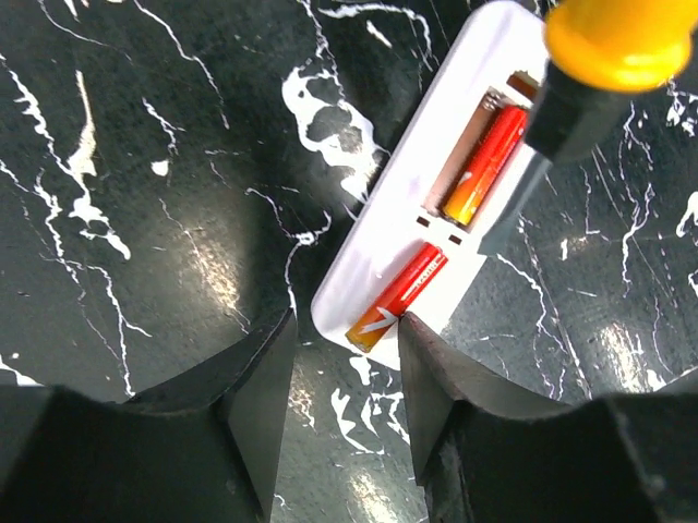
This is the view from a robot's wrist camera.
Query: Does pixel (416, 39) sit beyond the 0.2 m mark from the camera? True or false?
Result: false
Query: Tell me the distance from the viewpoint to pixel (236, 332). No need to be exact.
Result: 0.17 m
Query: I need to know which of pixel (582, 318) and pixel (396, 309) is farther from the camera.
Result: pixel (582, 318)
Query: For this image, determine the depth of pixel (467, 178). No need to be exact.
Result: 0.15 m
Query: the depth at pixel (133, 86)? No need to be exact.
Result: 0.14 m
